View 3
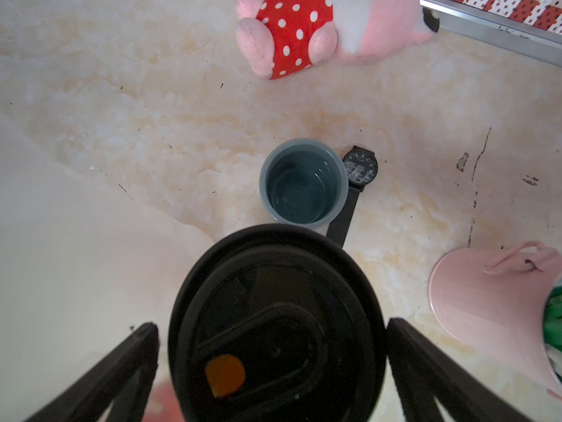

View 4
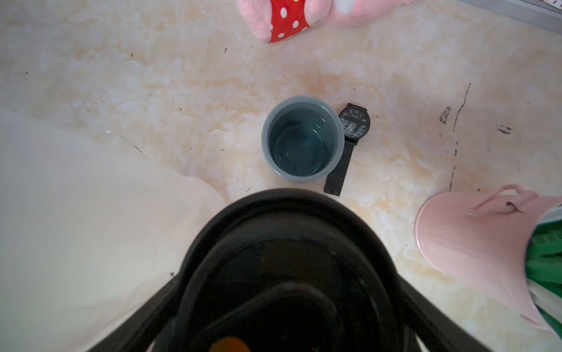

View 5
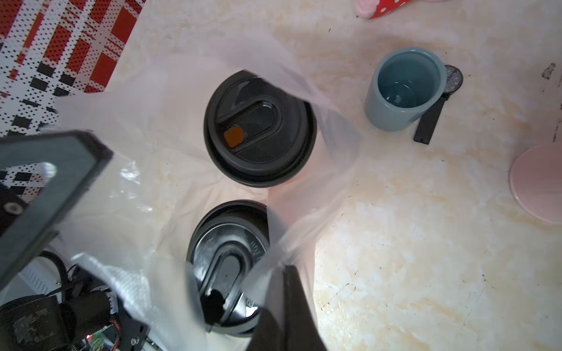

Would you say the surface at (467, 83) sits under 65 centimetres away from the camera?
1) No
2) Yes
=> 2
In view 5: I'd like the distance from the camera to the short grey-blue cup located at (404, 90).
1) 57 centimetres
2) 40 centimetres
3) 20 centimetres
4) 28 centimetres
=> 4
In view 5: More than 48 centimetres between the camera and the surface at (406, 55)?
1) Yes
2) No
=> 2
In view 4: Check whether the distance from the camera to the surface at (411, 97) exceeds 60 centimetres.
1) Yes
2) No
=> 2
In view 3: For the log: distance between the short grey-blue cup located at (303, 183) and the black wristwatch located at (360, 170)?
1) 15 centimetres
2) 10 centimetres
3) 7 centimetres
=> 3
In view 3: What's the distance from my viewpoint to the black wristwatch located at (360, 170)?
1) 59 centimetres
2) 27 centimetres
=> 2
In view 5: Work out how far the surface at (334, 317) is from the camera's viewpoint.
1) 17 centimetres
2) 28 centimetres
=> 2
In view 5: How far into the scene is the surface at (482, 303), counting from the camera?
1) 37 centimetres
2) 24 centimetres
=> 2
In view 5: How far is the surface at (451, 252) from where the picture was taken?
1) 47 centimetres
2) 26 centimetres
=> 2
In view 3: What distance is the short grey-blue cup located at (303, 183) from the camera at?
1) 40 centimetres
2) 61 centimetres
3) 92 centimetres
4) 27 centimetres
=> 4
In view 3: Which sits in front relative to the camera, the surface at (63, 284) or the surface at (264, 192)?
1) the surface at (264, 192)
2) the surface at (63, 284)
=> 1
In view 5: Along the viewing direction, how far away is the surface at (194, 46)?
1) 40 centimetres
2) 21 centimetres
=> 1
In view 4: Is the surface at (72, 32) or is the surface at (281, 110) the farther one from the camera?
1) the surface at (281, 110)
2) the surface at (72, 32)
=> 2
